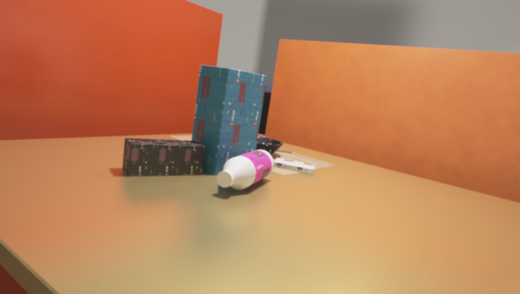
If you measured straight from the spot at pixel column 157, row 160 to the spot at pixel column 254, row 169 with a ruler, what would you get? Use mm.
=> 191
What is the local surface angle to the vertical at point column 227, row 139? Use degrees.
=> 0
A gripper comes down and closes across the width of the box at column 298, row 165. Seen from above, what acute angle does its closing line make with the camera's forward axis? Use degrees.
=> 11
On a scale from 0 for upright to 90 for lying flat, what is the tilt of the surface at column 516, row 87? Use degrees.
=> 0
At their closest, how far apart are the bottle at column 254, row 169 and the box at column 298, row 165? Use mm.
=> 127
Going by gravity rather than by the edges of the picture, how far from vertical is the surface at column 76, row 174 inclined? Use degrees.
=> 90
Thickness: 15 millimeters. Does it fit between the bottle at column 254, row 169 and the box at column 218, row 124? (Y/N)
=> Y.
